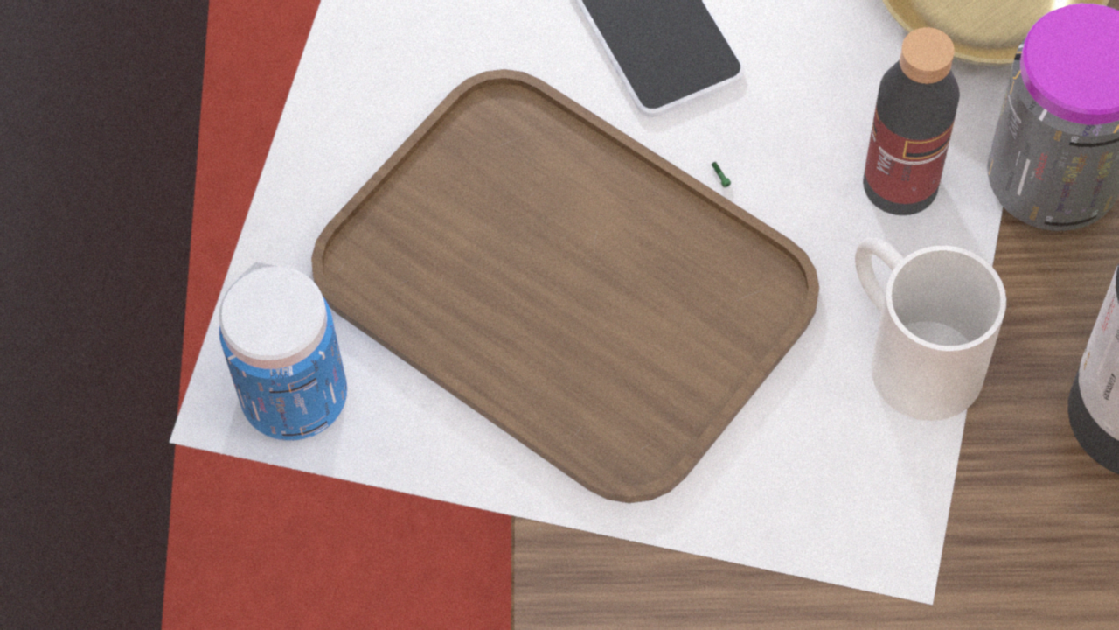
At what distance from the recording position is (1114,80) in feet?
4.53

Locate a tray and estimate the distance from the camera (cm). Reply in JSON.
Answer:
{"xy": [566, 283], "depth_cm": 147.8}

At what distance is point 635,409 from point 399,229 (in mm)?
193

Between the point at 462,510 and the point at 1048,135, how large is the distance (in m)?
0.99

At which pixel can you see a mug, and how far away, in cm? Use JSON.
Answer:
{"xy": [936, 314], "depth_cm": 145.0}

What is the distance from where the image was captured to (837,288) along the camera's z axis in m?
1.48

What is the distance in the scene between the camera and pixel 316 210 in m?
1.51

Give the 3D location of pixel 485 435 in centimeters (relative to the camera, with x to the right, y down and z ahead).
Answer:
(-4.4, 7.2, 143.5)

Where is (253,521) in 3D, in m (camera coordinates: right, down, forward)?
(-0.289, 0.196, 2.264)

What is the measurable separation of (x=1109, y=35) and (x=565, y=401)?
0.39m

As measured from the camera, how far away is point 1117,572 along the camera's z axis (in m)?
1.39

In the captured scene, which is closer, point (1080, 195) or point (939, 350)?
point (939, 350)

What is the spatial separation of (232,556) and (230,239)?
0.34 m

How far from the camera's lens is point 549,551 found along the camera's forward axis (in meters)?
1.40

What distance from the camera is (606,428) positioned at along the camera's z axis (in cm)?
143.2

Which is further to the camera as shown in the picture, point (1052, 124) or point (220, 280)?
point (220, 280)

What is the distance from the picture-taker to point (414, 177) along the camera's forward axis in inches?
59.70

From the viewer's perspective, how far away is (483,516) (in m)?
2.26

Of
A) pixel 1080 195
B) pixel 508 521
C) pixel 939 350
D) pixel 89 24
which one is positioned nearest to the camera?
pixel 939 350
